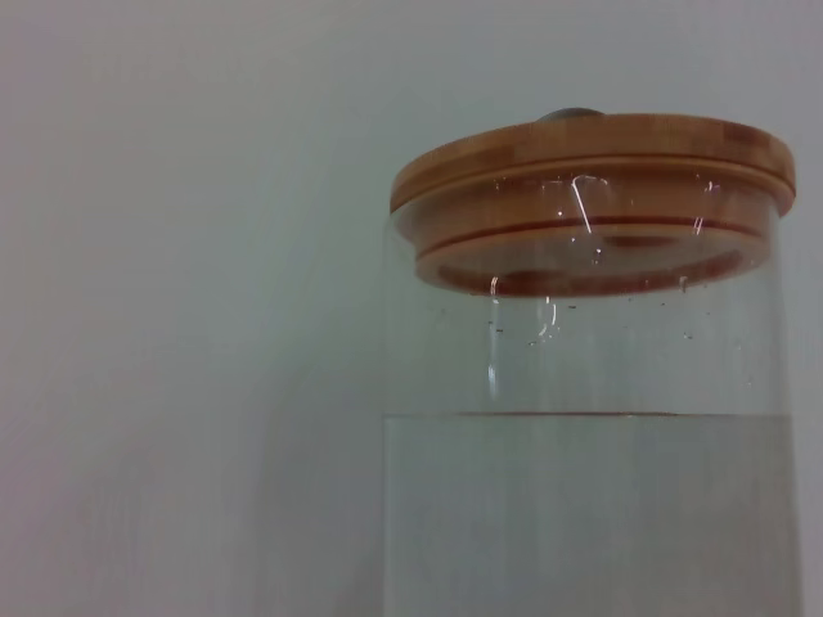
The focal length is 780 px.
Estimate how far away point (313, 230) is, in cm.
40.3
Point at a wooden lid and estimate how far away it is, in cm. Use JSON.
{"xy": [621, 140], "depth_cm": 23.5}
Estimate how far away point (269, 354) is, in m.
0.389
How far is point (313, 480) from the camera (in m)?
0.382
